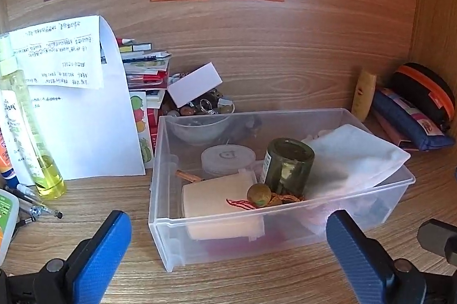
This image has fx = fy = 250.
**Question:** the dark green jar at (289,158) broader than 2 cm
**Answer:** yes

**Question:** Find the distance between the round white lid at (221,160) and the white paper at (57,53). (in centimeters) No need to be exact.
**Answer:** Roughly 21 cm.

